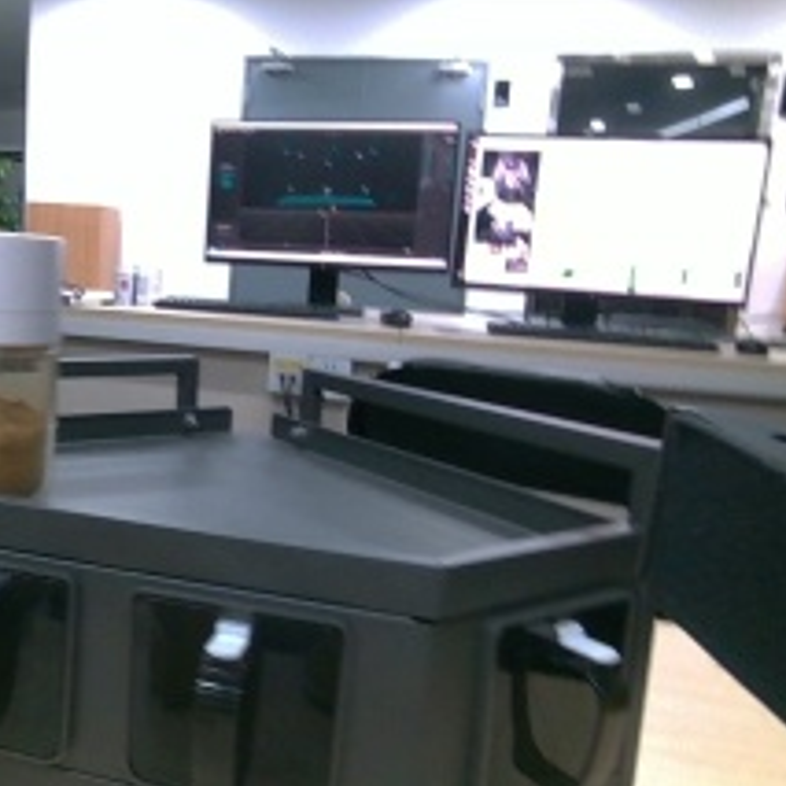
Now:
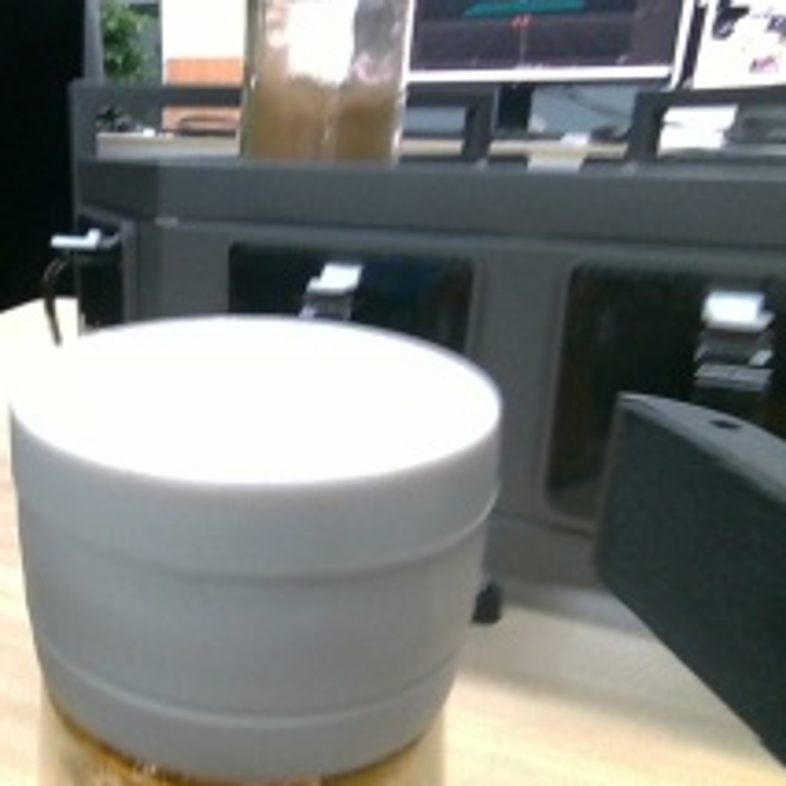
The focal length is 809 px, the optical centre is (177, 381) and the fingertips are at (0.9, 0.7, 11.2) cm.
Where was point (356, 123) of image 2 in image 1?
[9, 455]
